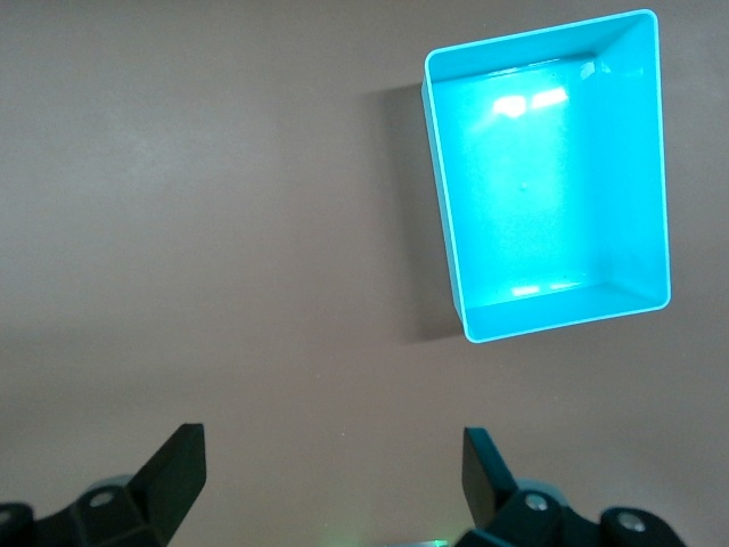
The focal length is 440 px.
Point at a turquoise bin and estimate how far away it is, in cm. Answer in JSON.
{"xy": [545, 124], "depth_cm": 56.5}
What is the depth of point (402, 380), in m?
0.631
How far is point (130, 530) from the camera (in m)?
0.094
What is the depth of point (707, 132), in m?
0.571
